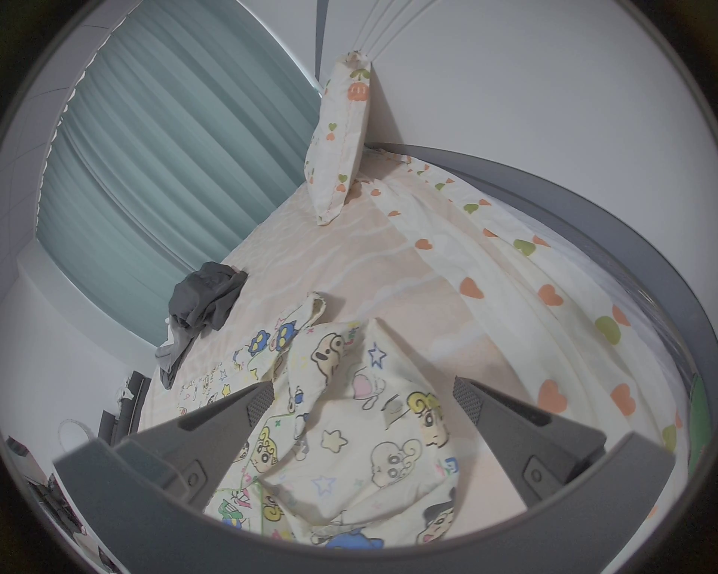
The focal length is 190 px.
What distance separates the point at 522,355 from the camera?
0.11 meters

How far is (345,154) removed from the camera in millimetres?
386

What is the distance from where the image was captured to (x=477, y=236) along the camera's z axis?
0.19 metres

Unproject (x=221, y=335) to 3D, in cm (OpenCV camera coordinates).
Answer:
(-34.9, 12.4, 42.3)

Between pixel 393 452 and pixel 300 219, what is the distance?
0.60m

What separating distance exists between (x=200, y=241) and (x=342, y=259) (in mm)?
1613

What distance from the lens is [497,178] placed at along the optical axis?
0.21 metres

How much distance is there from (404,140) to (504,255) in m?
0.43

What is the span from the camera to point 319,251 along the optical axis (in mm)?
366

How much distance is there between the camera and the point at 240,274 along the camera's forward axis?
51.9 centimetres

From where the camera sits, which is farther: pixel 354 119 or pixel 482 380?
pixel 354 119

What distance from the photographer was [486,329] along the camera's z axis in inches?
5.18

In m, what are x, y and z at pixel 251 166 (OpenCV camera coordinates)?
(-0.731, -0.828, 1.095)

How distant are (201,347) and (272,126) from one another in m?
1.35

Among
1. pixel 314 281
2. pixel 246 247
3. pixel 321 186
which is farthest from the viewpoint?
pixel 246 247

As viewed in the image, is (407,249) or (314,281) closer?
(407,249)

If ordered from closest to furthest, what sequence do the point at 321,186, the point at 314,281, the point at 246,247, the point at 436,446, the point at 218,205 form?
the point at 436,446
the point at 314,281
the point at 321,186
the point at 246,247
the point at 218,205

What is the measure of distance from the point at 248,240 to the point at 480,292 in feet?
3.61

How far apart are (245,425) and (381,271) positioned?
205 mm

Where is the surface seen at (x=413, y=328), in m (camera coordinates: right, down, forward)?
(0.050, 0.037, 0.168)

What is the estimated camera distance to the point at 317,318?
0.738 feet

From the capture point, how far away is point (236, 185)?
1134 millimetres

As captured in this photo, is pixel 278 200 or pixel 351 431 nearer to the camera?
pixel 351 431
